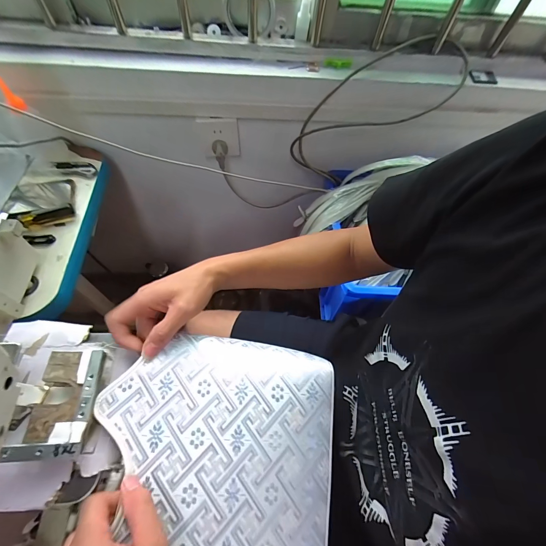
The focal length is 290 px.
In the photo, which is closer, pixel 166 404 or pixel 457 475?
pixel 457 475

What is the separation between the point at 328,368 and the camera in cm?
36.7

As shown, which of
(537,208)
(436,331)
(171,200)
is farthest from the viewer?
(171,200)

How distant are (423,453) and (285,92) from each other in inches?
24.43

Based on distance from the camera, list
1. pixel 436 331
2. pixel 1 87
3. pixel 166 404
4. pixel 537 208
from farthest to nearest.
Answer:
pixel 1 87, pixel 166 404, pixel 436 331, pixel 537 208

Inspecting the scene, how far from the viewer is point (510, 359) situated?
7.79 inches

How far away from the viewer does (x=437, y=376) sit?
0.246m

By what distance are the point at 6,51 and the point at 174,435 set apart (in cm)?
68.8

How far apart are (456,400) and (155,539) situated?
10.53 inches

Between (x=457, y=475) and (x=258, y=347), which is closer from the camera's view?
(x=457, y=475)

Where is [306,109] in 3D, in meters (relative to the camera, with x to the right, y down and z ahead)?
(0.069, -0.343, 0.610)

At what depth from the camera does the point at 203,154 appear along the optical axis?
67.3cm

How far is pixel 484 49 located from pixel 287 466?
843 millimetres

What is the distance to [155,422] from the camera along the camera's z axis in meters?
0.307

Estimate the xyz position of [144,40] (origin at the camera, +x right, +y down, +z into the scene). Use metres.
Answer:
(-0.235, -0.426, 0.535)

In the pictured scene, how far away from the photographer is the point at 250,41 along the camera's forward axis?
54.1 cm

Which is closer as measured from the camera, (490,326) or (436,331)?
(490,326)

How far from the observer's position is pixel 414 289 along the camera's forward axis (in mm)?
300

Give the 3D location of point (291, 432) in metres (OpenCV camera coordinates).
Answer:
(0.021, 0.179, 0.328)

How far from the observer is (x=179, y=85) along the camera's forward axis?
56.1 cm

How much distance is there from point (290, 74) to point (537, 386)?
2.000 feet

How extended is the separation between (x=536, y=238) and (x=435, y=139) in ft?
1.971

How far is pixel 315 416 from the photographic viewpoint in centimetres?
34.1
